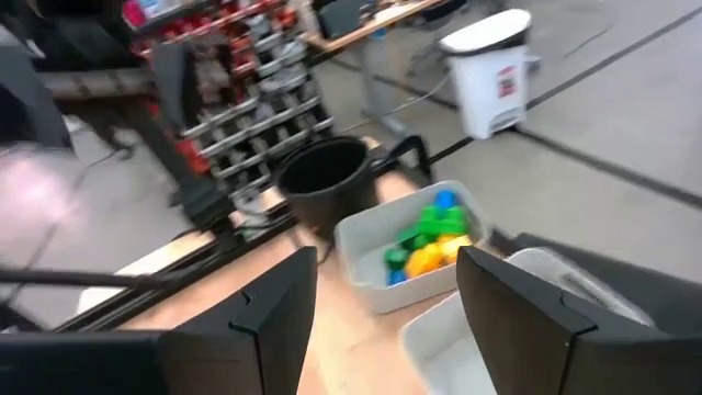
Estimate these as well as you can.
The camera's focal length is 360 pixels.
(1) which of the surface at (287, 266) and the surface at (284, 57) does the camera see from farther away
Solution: The surface at (284, 57) is more distant.
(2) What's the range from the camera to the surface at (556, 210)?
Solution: That's 5.3 feet.
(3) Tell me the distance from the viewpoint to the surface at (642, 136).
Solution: Maybe 5.8 feet.
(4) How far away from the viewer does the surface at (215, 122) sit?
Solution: It's about 7.0 feet away.
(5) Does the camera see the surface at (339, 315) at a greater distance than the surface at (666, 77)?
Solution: No
